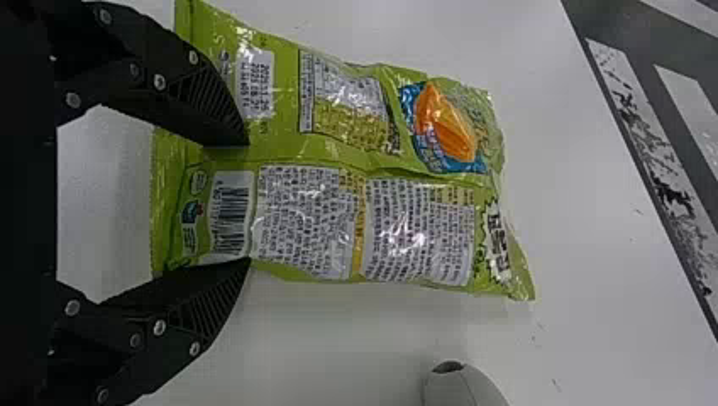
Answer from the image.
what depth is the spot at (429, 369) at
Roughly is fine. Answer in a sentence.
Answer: In this image, the depth of the spot at (429, 369) is roughly 0.21 m.
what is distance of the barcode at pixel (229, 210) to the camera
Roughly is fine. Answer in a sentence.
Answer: The picture puts the barcode at pixel (229, 210) at a depth of 0.17 m.
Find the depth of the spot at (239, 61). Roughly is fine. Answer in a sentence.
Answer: The spot at (239, 61) has a depth from the camera of 0.19 m.
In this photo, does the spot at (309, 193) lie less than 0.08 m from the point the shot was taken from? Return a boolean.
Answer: False
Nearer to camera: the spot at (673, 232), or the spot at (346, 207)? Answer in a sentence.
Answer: In the comparison between the spot at (673, 232) and the spot at (346, 207), the closer to the camera is the spot at (346, 207).
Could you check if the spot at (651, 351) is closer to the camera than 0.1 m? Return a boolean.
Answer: False
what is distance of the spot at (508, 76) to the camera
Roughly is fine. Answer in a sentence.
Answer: The depth of the spot at (508, 76) is 0.39 m.
